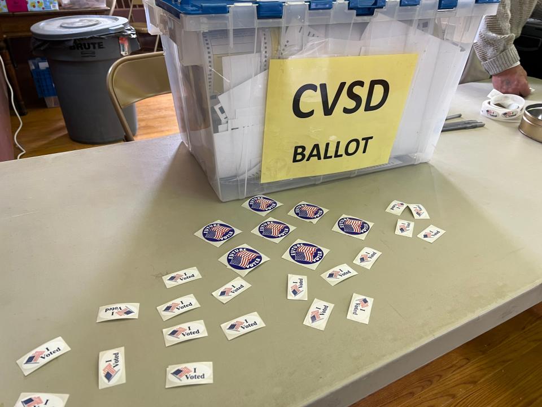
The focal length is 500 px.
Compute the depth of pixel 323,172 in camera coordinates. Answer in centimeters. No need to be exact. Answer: 127 cm from the camera.
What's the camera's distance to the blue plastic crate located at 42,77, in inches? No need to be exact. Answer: Roughly 128 in from the viewpoint.
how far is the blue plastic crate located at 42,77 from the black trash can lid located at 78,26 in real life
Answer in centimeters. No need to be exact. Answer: I get 86 cm.
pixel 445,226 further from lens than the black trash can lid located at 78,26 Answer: No.
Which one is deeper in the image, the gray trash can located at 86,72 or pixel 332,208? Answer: The gray trash can located at 86,72 is the farther one.
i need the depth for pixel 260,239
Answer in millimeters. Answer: 1164 mm or so.
